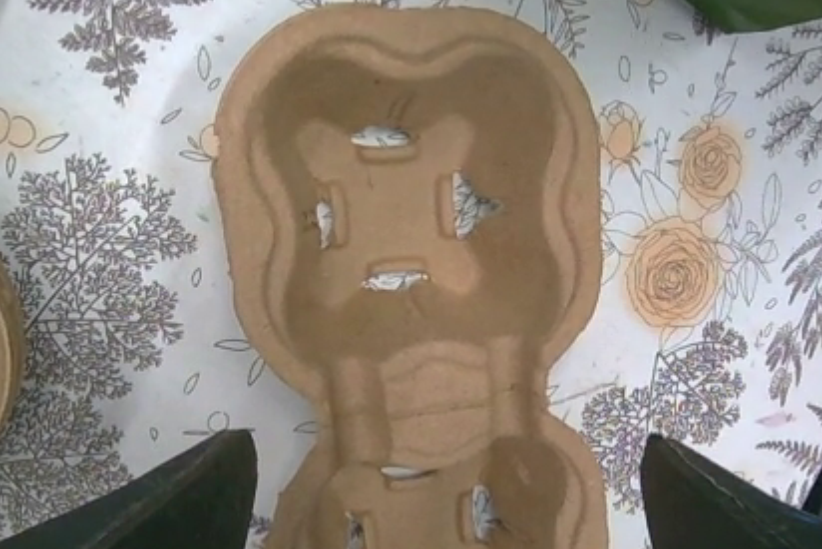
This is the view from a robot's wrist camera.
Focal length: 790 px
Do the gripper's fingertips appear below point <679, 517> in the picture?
no
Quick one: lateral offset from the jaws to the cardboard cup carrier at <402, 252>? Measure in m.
0.017 metres to the left
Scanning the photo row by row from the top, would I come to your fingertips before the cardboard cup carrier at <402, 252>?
no
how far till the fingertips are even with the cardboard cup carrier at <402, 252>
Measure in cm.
10.7 centimetres
